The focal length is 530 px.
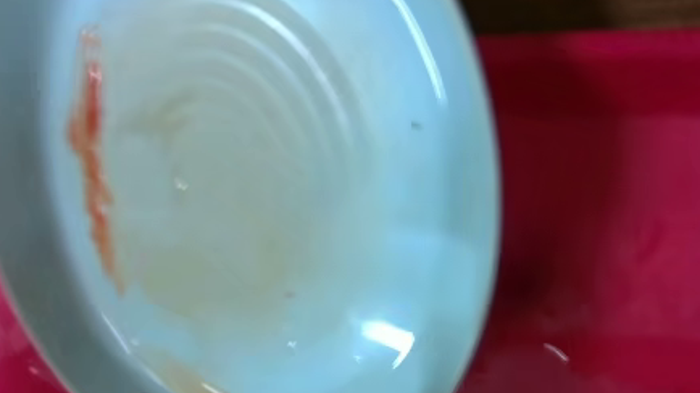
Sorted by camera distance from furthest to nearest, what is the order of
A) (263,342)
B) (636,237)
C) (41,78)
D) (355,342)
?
(41,78) > (263,342) > (355,342) > (636,237)

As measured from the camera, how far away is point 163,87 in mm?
170

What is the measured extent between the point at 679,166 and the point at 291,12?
10.1cm

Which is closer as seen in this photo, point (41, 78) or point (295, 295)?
point (295, 295)

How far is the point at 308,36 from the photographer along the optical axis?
13.8 cm

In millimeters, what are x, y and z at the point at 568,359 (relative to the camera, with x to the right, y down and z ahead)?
(55, 41, 125)

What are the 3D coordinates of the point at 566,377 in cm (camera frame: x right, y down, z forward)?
(5.5, 4.6, 12.5)

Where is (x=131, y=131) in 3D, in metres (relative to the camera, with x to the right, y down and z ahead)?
(-0.070, -0.021, 0.180)

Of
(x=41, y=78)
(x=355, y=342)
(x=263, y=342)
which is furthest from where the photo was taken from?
(x=41, y=78)

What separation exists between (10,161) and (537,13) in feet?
0.584

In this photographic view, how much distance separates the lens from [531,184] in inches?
5.08

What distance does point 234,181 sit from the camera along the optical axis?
16.5cm

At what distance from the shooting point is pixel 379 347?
137mm

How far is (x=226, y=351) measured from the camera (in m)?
0.175

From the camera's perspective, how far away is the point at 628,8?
0.117 m

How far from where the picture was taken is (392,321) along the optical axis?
13.4cm

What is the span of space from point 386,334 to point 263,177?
59 mm

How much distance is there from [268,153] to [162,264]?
6.1 centimetres

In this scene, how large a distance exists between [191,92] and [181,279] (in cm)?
6.2

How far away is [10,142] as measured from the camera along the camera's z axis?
192 millimetres

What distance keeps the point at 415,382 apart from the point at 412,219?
0.039m

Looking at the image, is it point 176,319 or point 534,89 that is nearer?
point 534,89

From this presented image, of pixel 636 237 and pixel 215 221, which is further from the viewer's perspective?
pixel 215 221
